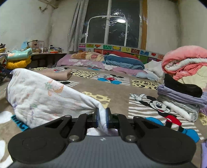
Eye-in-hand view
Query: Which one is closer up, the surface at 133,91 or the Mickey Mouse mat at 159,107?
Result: Mickey Mouse mat at 159,107
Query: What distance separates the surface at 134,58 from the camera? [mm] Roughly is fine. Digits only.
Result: 1526
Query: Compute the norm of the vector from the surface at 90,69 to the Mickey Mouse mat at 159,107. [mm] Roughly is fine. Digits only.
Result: 996
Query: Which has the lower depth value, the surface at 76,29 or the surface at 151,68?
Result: surface at 151,68
